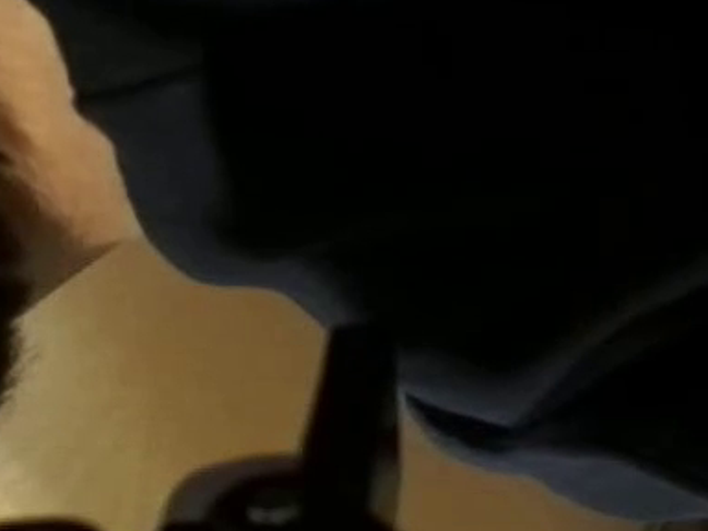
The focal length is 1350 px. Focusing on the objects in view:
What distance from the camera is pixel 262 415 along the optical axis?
0.806 metres

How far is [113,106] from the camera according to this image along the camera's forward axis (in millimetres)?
222

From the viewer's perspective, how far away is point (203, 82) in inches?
8.47

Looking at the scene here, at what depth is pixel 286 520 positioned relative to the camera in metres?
0.115

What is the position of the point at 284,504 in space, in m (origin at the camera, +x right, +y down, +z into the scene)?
(-0.006, 0.020, 0.117)

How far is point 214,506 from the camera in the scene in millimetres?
118

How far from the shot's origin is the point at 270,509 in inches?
4.59

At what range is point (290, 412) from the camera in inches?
32.24

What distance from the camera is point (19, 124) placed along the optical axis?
22.1cm

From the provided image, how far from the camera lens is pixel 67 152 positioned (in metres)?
0.227
